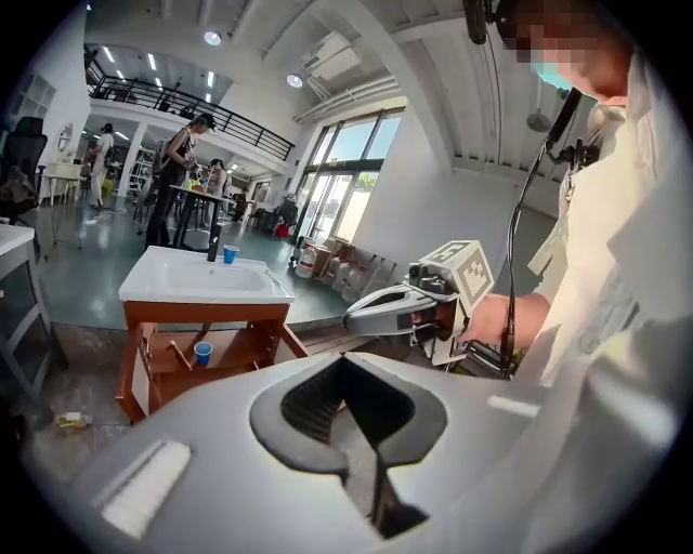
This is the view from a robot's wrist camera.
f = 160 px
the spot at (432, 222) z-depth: 216.9cm
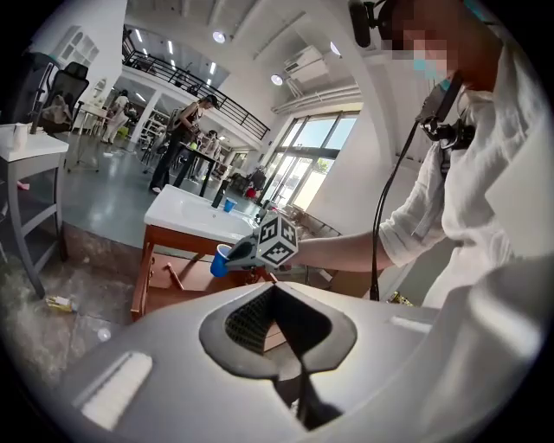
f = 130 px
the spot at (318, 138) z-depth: 373.8cm
